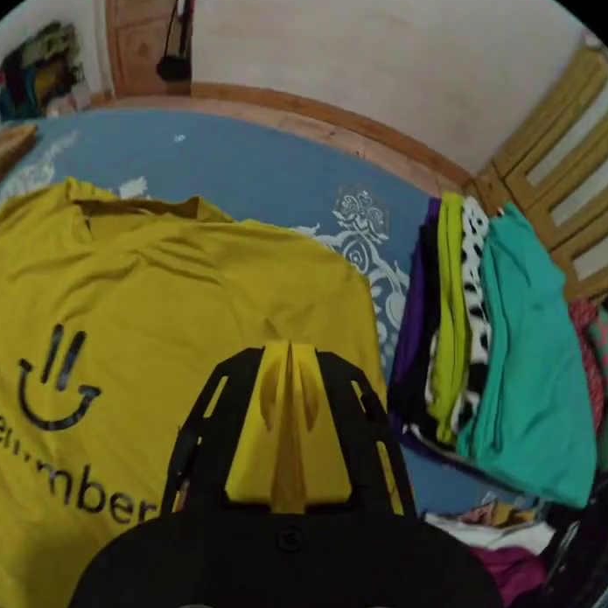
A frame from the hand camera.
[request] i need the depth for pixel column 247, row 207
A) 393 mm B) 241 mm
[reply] A) 393 mm
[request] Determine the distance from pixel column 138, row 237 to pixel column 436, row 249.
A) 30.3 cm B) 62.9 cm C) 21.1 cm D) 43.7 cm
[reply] D) 43.7 cm
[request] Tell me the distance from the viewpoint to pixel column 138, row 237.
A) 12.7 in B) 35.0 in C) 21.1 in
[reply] A) 12.7 in
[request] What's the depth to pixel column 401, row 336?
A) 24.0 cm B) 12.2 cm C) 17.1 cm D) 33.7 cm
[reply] D) 33.7 cm
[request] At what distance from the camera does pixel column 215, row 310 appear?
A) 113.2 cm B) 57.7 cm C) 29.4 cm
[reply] C) 29.4 cm
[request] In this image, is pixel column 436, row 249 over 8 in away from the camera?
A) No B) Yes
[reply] B) Yes
